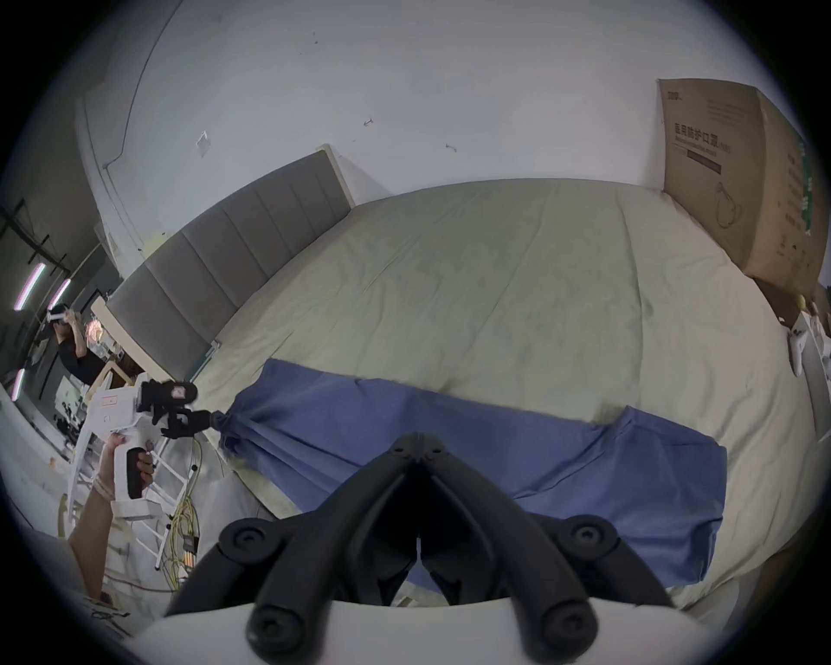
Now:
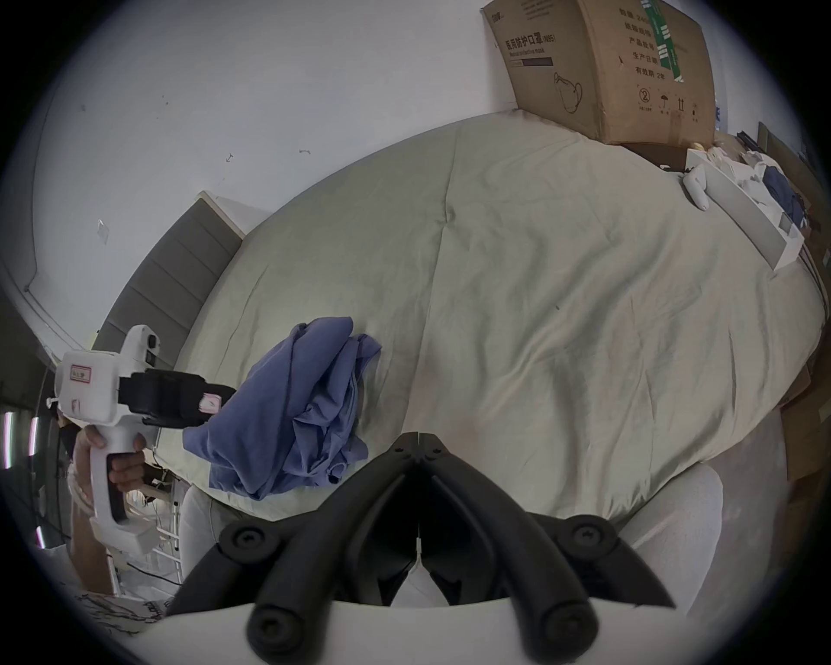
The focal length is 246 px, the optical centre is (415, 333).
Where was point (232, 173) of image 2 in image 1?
[366, 138]
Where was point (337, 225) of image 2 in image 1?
[503, 249]
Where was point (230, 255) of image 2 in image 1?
[335, 219]
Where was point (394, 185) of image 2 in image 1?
[567, 232]
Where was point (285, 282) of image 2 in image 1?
[434, 288]
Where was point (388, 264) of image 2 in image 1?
[586, 333]
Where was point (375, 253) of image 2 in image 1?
[567, 311]
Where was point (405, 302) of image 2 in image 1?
[610, 391]
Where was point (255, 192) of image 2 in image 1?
[383, 167]
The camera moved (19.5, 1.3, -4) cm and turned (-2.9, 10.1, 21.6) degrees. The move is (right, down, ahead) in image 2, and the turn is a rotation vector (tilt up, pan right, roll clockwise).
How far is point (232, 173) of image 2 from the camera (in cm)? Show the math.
In image 1: (366, 138)
Lens distortion: too large to triangulate
Estimated depth: about 80.7 cm
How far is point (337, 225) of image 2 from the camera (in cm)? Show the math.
In image 1: (503, 249)
Lens distortion: too large to triangulate
Estimated depth: about 50.3 cm
